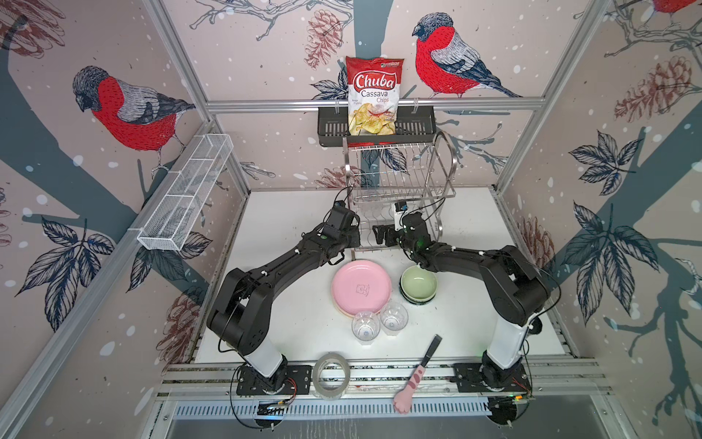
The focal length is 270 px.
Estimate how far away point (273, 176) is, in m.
1.226
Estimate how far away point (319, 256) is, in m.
0.608
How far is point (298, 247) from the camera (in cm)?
59.6
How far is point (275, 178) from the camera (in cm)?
123.4
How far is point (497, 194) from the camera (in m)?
1.276
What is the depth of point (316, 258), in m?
0.597
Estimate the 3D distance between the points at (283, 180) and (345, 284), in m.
0.603
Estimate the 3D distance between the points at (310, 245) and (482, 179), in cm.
96.3
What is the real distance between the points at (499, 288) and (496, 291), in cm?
1.4
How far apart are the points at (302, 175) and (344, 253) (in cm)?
57.1
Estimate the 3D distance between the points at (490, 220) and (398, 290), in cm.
54.5
